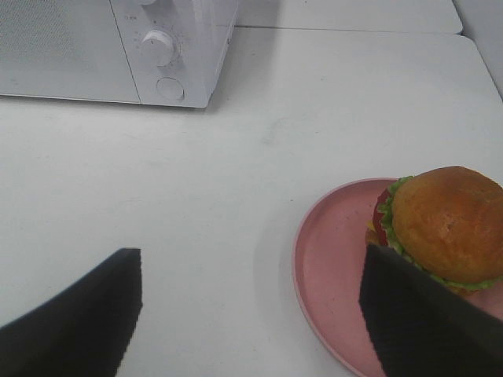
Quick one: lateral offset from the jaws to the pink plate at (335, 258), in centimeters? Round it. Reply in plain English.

With respect to the gripper tips, the lateral displacement of the pink plate at (335, 258) is 9 centimeters right.

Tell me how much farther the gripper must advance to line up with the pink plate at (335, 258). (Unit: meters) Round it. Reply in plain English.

The approach depth from the fingertips to the pink plate at (335, 258) is about 0.23 meters.

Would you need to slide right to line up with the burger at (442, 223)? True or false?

true

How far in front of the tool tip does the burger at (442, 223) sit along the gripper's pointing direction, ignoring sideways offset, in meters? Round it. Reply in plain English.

Measured along the approach axis, the fingertips are short of the burger at (442, 223) by 0.17 meters.

